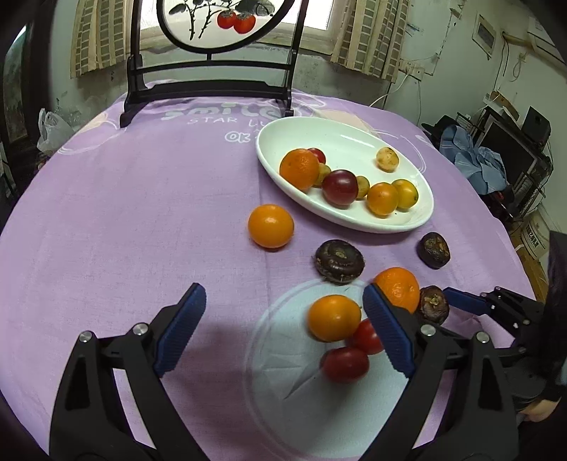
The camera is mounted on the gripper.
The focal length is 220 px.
(1) What depth does the camera see the point at (358,323) at? Tell me briefly.
Solution: In this image, the depth of the point at (358,323) is roughly 13.5 centimetres.
(2) Would you say the point at (333,386) lies more than 28 centimetres from where the camera is?
Solution: nope
(3) Would you say the point at (258,71) is behind the point at (400,285), depth-wise, from the camera's view?
Solution: yep
(4) How much distance separates the camera from the point at (375,327)? Tell me briefly.
Solution: The point at (375,327) is at a depth of 9.3 centimetres.
(5) Work out how far the point at (115,331) is from the camera's viewpoint. Tell me briefly.
Solution: Seen from the camera, the point at (115,331) lies at a depth of 11.2 centimetres.
(6) What's the z-distance of the point at (160,99) from the camera? Tell me briefly.
Solution: Along the camera's viewing axis, the point at (160,99) is 36.0 centimetres out.
